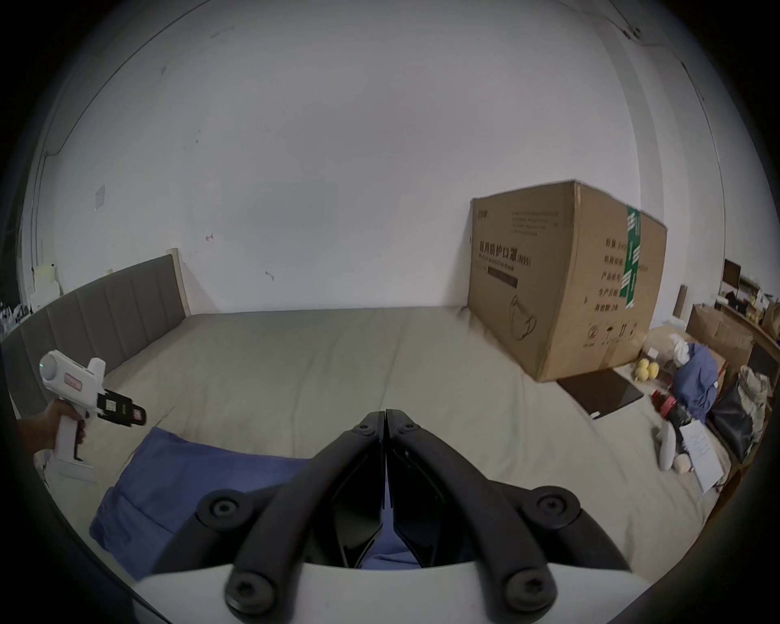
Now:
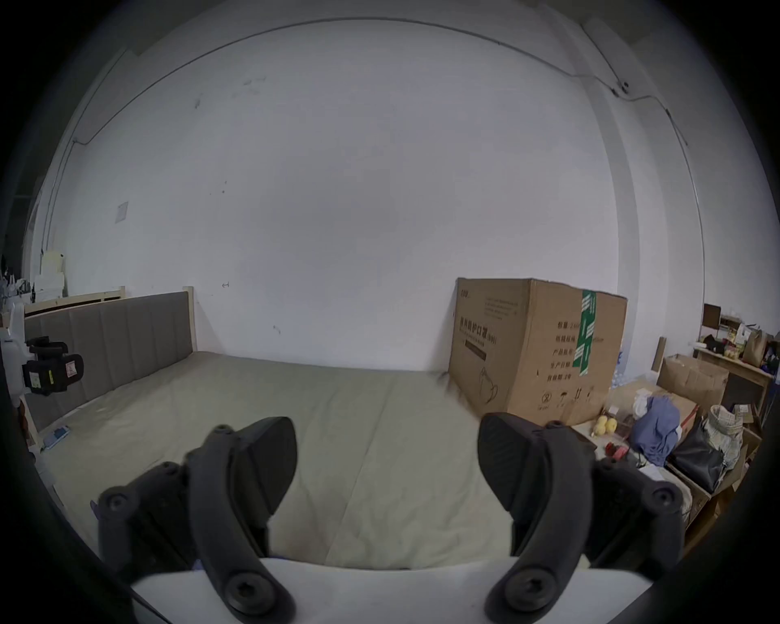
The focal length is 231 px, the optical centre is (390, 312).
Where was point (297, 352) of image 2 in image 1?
[296, 298]
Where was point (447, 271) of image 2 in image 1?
[460, 191]
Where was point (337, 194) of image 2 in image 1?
[324, 116]
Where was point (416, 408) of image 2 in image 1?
[436, 349]
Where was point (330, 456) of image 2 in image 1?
[334, 419]
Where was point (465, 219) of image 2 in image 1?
[476, 133]
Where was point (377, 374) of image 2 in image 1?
[387, 313]
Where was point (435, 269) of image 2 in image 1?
[446, 188]
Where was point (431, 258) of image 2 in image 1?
[440, 176]
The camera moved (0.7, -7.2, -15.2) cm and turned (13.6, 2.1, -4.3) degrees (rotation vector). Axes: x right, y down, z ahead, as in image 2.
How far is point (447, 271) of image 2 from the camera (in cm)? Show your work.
In image 1: (460, 191)
Lens distortion: too large to triangulate
Depth ≈ 114.5 cm
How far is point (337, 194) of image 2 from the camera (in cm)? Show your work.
In image 1: (324, 116)
Lens distortion: too large to triangulate
Depth ≈ 105.2 cm
